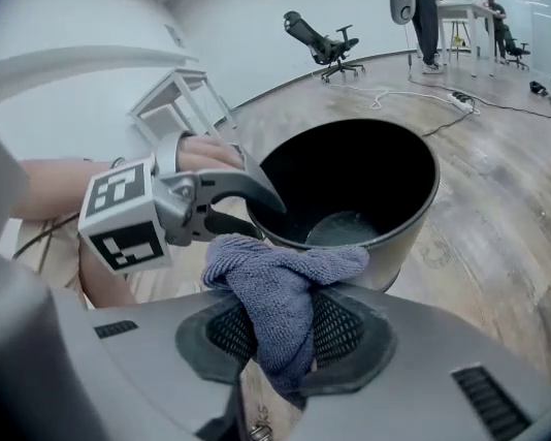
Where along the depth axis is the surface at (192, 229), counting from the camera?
It's 0.170 metres away.
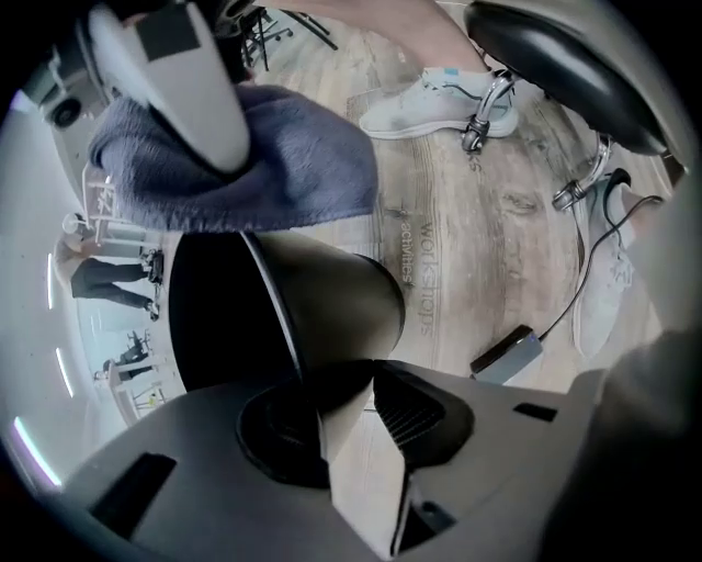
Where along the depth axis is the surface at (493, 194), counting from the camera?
It's 0.213 metres away.
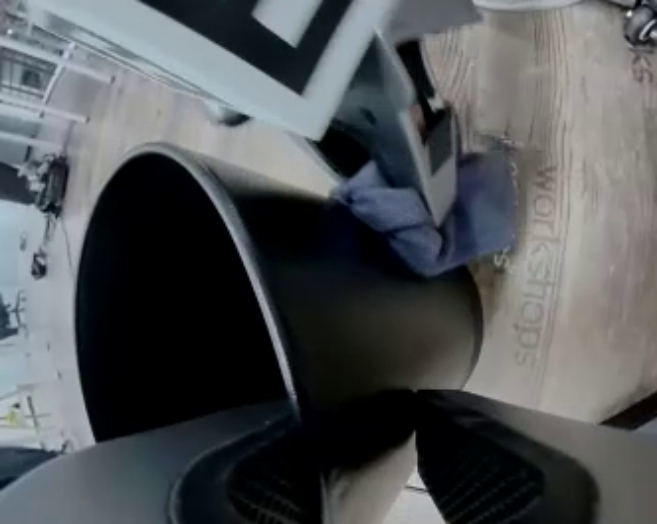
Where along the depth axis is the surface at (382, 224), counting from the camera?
It's 0.139 metres away.
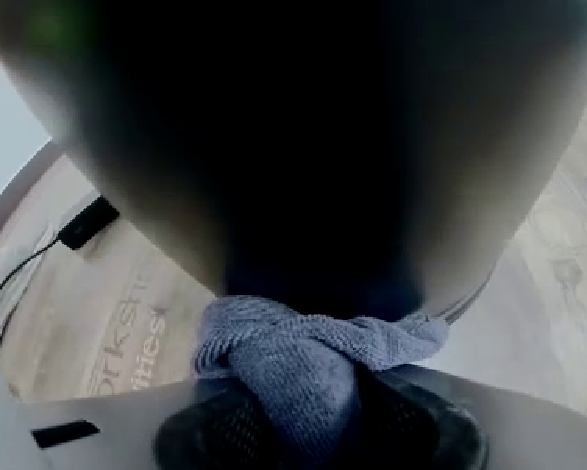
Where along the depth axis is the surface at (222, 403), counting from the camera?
It's 0.064 metres away.
